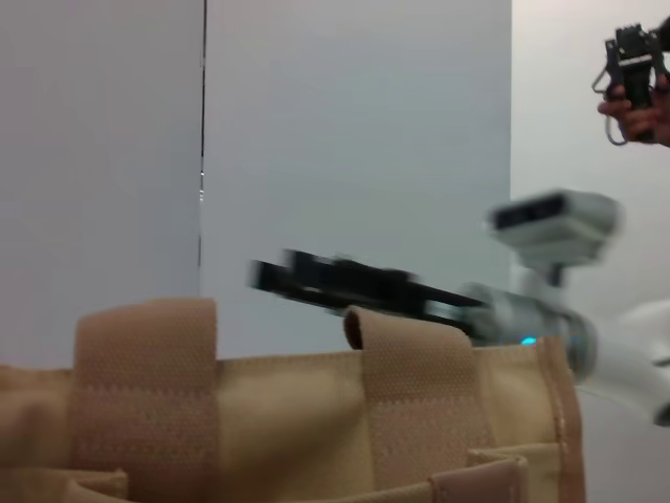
distance camera to the point at (254, 202) (centimetres) ... 88.0
more distant of the point at (40, 173) / the point at (446, 212) ... point at (446, 212)
the point at (249, 203) depth value (centimetres) ... 88.1
the point at (149, 169) depth (centimetres) ... 79.4
camera depth of the point at (72, 270) (centimetres) ... 67.4
the point at (205, 254) depth from viewpoint (centimetres) ... 89.5
real distance the point at (40, 173) to the point at (249, 203) (centimetres) ... 30.3
